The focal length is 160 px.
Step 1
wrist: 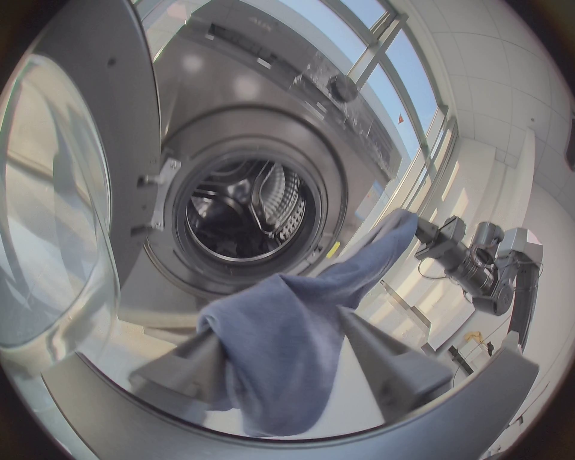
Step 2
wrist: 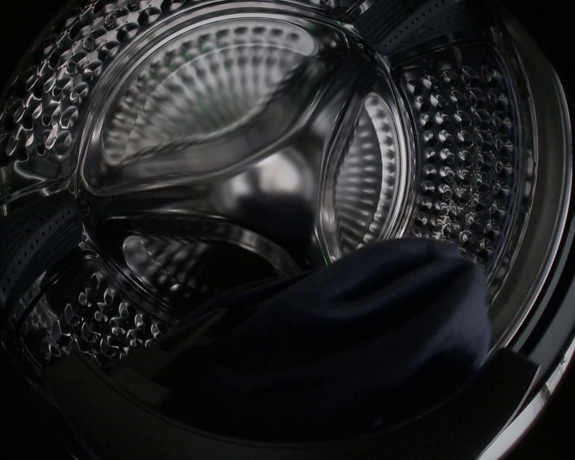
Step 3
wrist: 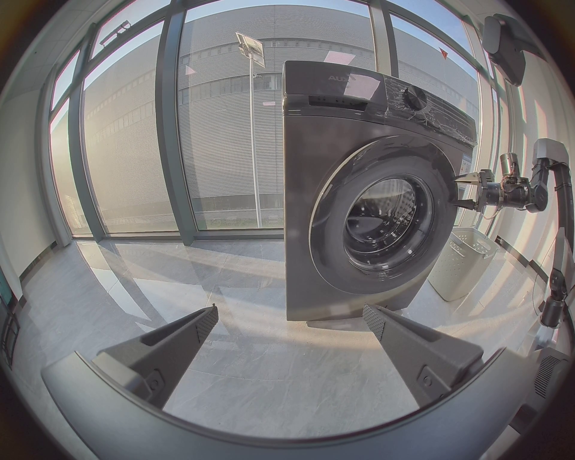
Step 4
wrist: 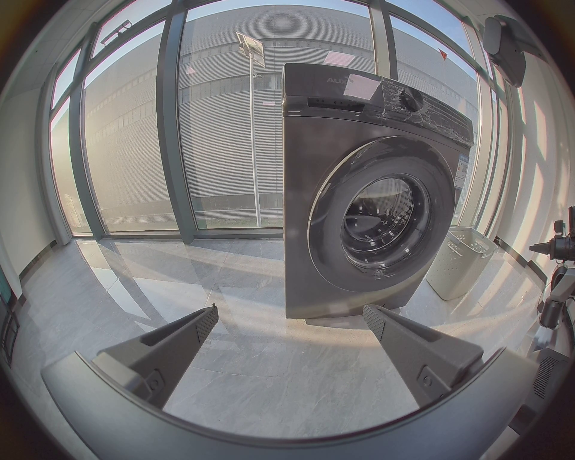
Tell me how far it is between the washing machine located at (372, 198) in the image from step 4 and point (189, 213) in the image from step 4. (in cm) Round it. 125
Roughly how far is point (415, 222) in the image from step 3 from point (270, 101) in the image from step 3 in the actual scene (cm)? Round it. 101
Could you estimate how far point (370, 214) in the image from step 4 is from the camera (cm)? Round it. 43
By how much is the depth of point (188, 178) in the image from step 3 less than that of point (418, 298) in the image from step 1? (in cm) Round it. 69
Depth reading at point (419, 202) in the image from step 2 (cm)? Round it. 22
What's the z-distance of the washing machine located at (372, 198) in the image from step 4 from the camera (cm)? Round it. 39
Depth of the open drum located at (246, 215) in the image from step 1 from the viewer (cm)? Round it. 58
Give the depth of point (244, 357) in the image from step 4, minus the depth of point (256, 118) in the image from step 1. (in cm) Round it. 25
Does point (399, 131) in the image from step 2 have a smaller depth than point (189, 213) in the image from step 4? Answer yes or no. yes
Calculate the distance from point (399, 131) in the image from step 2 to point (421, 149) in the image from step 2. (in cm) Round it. 5
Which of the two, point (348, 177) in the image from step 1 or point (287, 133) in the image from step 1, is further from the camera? point (348, 177) in the image from step 1
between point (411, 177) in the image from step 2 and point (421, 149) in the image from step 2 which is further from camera point (411, 177) in the image from step 2
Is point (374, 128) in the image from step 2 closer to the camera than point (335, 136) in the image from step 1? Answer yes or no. yes
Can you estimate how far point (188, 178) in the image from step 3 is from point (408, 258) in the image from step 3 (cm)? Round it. 138
